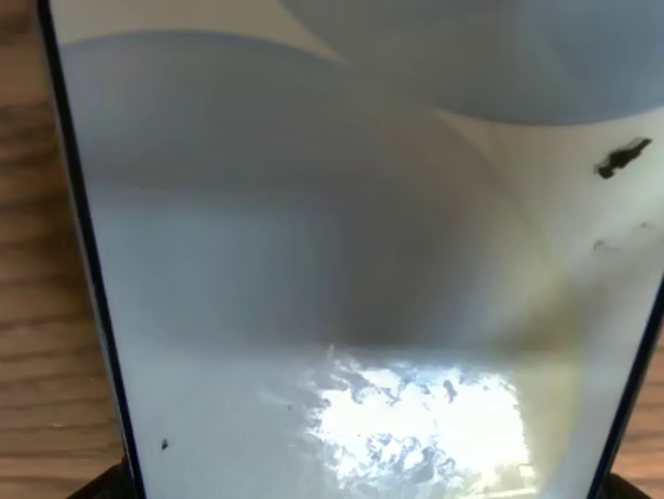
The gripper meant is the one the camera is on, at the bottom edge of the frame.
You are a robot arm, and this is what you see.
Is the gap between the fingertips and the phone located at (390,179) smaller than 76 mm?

Yes.

